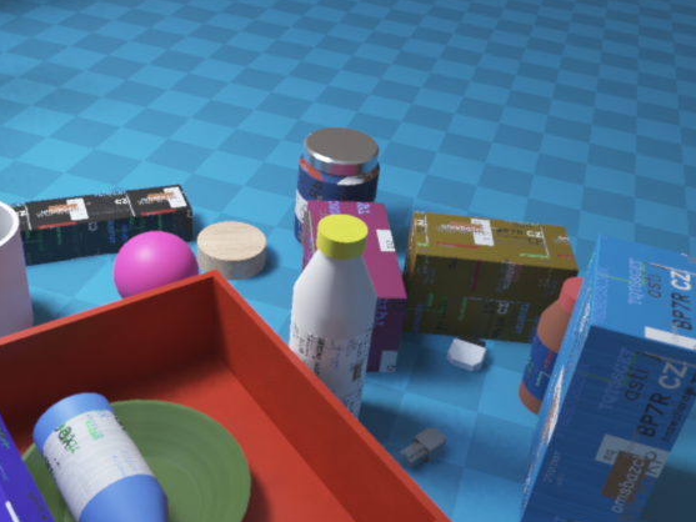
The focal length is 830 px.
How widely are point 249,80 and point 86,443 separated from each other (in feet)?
2.222

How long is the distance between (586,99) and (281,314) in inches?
24.90

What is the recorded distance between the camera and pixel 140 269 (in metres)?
0.628

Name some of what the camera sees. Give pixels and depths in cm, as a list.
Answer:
- cylinder (231,250): 71.6 cm
- ball (153,262): 62.9 cm
- bottle (106,482): 45.0 cm

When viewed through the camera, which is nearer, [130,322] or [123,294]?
[130,322]

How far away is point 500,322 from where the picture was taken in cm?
67.6

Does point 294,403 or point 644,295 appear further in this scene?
point 294,403

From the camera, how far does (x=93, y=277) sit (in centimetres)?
70.2

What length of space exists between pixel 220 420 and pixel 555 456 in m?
0.233

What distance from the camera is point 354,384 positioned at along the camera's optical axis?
55.1 cm

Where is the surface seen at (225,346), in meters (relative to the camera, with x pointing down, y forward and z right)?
(0.064, 0.616, -0.091)

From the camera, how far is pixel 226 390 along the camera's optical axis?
23.88 inches

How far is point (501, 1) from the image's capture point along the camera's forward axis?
1426 mm

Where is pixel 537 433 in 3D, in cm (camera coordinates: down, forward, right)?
(11.8, 56.1, 12.9)

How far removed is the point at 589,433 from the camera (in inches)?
18.54

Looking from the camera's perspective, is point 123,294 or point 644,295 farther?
point 123,294

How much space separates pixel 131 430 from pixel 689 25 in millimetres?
1258

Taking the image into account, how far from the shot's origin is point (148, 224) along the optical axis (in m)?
0.727
